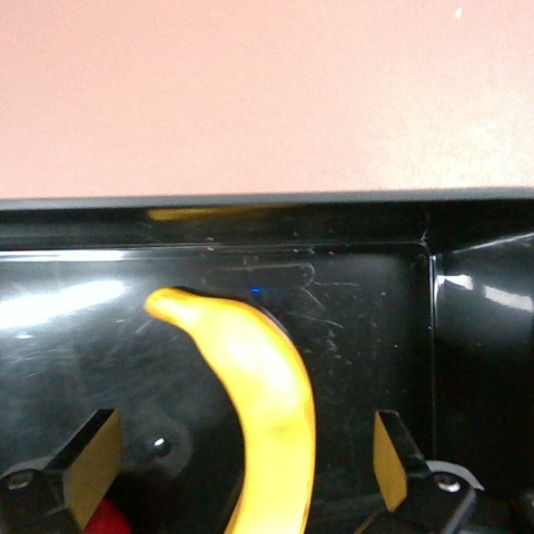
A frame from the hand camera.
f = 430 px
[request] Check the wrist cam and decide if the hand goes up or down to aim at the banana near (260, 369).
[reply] Up.
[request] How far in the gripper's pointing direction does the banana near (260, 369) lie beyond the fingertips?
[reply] 3.3 centimetres.
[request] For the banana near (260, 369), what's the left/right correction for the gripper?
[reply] 0.4 centimetres right.
